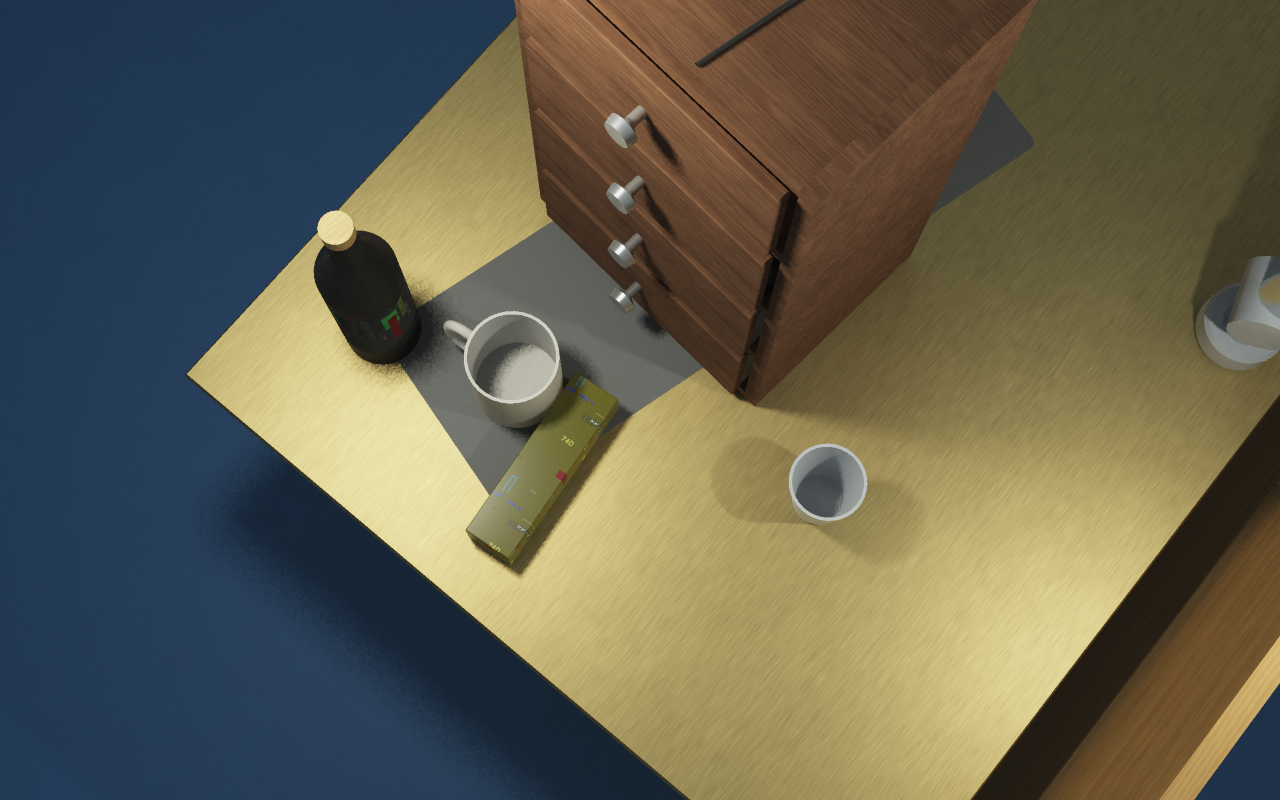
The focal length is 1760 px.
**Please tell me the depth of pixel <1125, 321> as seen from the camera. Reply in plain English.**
The depth is 1.77 meters.

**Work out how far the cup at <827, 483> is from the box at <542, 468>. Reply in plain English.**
approx 0.28 meters

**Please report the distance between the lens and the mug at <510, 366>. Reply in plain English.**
It's about 1.75 meters away.

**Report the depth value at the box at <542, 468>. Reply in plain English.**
I'd estimate 1.69 meters.

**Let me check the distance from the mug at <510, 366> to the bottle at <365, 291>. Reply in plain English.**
Around 0.23 meters.

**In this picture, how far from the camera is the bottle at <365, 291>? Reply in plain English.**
Roughly 1.55 meters from the viewpoint.

